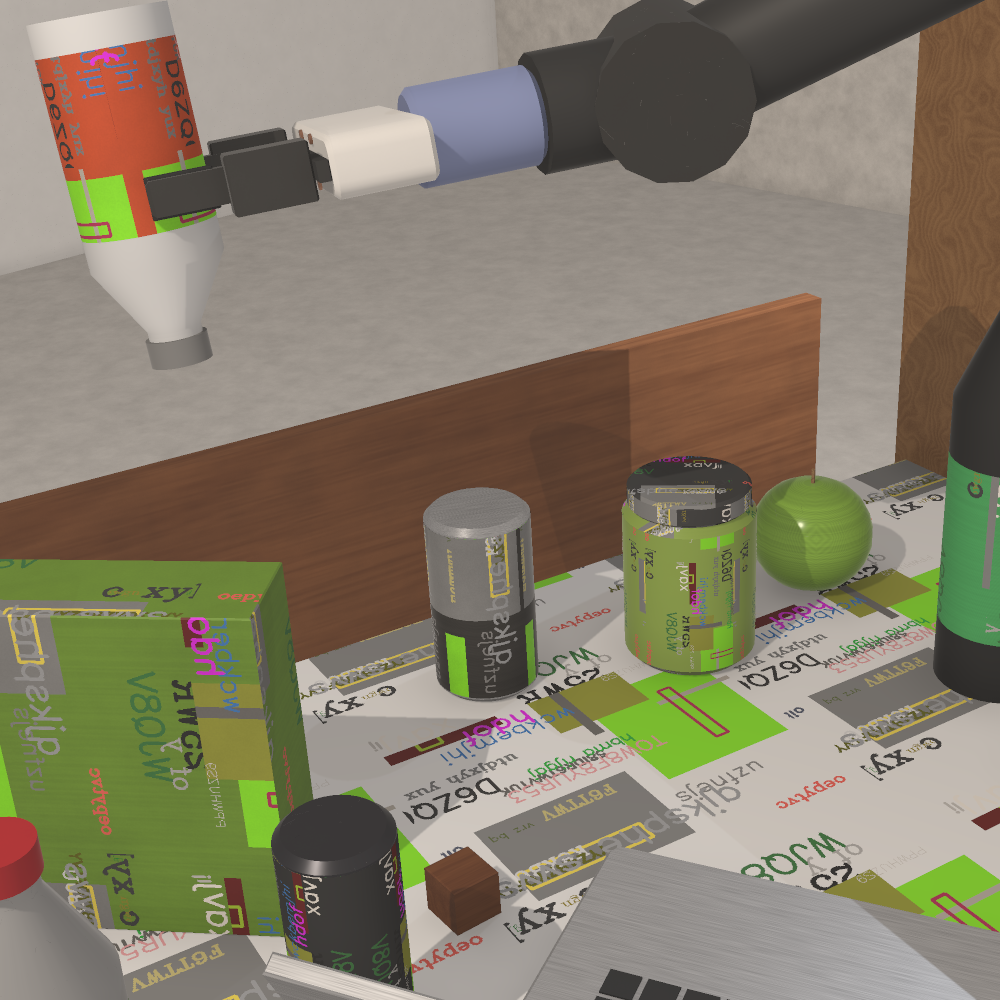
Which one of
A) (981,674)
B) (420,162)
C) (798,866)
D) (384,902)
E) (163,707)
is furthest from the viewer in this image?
(981,674)

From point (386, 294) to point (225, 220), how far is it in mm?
950

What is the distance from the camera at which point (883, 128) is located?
412.3 centimetres

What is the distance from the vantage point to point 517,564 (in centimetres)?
93.8

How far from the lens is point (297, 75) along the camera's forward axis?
460.1cm

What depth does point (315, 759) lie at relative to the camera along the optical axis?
0.927 meters

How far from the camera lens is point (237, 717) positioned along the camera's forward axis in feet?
2.393

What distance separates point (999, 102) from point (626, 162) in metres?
0.458

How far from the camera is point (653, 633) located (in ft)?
3.209

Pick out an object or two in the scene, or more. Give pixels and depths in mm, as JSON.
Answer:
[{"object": "cube", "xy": [462, 890], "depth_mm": 770}, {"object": "can", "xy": [482, 593], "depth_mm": 935}]

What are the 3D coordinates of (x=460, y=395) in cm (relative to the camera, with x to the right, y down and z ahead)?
(-3.0, -8.0, 118.0)

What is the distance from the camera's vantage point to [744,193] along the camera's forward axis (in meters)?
4.466

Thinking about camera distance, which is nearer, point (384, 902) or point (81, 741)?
point (384, 902)

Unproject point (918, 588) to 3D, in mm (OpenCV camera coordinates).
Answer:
(291, 61, 1072)

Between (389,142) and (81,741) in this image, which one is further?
(81,741)

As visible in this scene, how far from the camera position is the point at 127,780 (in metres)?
0.754

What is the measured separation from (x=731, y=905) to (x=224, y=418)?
8.091ft

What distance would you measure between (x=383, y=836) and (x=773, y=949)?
0.719ft
